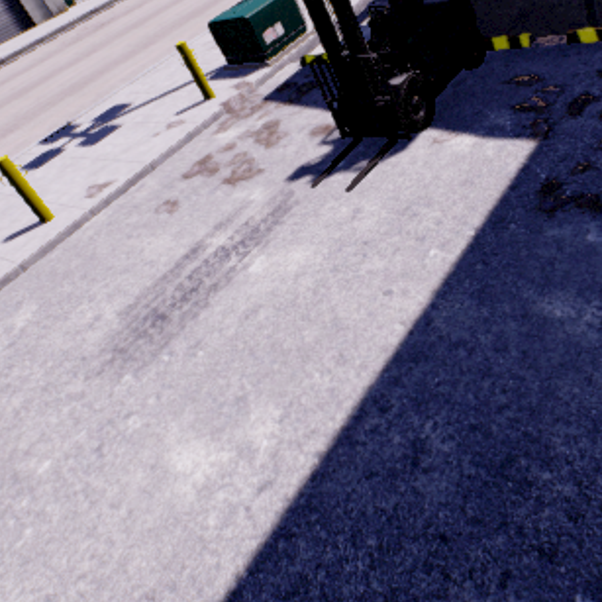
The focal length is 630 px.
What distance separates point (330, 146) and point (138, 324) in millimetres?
3524

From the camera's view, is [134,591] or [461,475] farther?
[134,591]

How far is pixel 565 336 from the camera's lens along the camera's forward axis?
185 inches

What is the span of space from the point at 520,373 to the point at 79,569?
3565mm

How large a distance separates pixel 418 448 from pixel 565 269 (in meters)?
1.97

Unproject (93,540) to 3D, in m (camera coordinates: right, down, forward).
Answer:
(-1.53, 1.75, 5.47)

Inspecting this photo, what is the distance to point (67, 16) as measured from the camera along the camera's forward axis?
31219 mm

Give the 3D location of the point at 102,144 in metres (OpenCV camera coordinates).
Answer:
(-3.83, -3.16, 12.60)

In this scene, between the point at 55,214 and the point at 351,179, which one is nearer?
the point at 351,179

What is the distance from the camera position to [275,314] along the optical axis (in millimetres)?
6487

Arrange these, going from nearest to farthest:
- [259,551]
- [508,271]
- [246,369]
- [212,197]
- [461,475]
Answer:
[461,475] < [259,551] < [508,271] < [246,369] < [212,197]

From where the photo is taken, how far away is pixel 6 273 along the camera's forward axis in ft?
31.8

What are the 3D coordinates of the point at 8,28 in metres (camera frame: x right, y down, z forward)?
(-14.69, -13.99, 32.12)

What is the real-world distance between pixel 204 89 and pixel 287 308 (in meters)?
7.07

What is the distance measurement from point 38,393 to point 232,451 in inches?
114

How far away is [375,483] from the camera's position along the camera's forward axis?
4.62 m

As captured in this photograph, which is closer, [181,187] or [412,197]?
[412,197]

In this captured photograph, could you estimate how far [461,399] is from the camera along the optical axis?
4758 millimetres

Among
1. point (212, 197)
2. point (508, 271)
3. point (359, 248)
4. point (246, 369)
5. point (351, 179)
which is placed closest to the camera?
point (508, 271)

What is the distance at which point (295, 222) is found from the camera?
25.0ft

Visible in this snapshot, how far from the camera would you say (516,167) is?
21.3 feet

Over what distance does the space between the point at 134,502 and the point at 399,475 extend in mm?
2223

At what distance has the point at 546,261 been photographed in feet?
17.5
